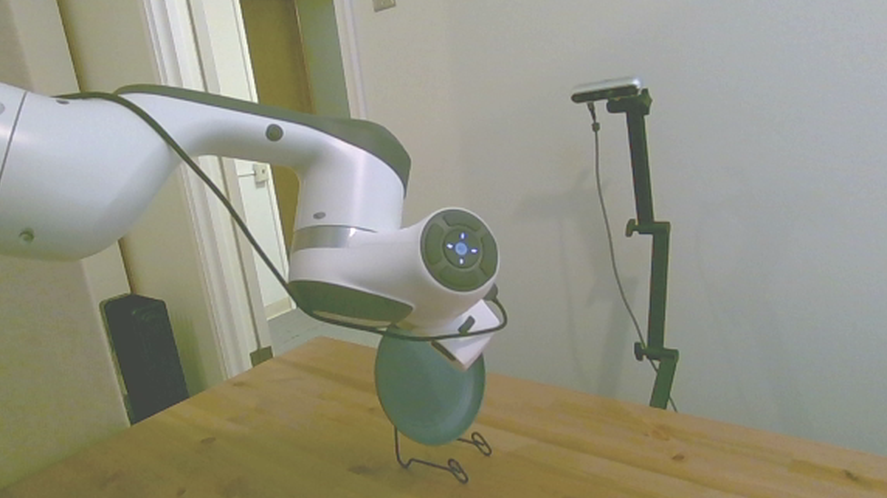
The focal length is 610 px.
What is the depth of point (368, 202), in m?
0.514
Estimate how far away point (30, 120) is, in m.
0.374
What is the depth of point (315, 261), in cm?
49.9
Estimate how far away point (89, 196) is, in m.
0.389
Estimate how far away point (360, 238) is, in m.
0.497
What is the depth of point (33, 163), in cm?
36.8
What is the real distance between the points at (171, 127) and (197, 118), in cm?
2.4
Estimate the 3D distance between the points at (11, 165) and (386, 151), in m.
0.279
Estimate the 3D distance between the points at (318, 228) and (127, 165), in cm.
15.4
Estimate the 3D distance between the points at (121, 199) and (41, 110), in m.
0.070
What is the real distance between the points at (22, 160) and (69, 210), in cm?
3.8
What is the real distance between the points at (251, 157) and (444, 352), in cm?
27.2
